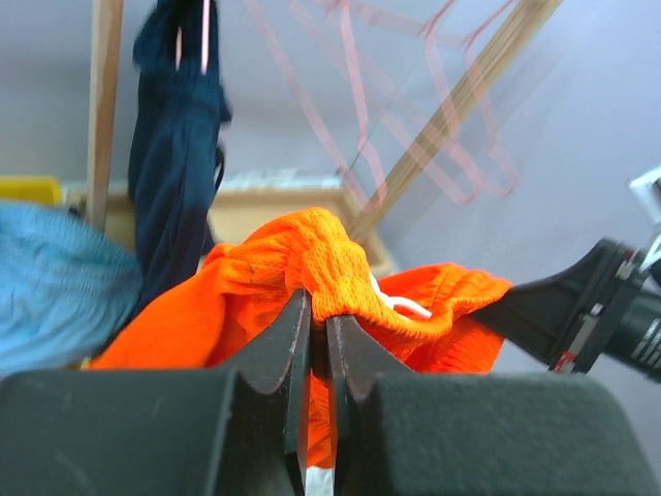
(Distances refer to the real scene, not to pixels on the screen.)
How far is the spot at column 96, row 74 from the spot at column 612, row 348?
~49.1 centimeters

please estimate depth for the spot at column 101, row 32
~35.1 centimeters

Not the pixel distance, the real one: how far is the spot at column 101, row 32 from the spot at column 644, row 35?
~68.9 centimeters

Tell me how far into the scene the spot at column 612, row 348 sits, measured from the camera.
~27.4 centimeters

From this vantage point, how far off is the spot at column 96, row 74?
~38.5 centimeters

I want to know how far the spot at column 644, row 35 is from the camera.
~56.3 centimeters

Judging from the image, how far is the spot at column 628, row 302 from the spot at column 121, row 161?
~75.9 centimeters

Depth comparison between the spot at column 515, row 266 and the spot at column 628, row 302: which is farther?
The spot at column 515, row 266

